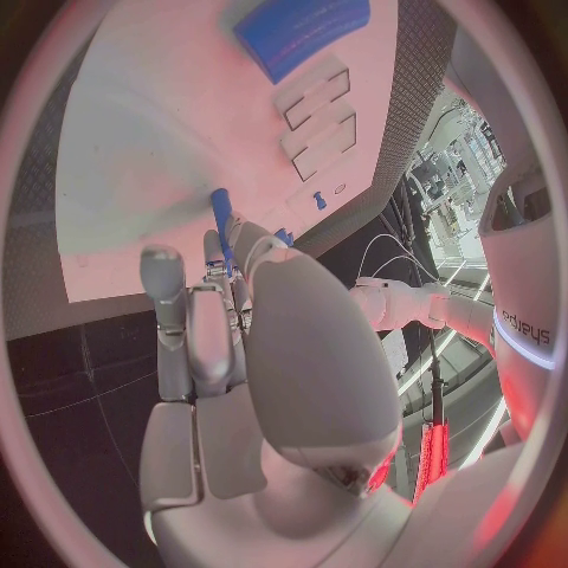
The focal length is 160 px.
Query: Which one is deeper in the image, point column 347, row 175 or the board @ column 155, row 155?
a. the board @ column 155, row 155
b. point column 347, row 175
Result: b
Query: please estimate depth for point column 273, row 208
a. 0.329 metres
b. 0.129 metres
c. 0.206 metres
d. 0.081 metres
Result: c
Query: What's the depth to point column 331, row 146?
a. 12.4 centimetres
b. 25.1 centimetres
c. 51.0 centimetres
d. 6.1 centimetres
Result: a
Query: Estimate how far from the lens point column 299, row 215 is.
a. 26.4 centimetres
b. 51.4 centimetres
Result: a
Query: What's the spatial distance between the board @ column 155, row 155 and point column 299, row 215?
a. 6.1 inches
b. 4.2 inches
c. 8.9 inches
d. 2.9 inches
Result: c
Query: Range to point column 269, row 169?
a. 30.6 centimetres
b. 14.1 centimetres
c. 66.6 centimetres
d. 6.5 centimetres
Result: b
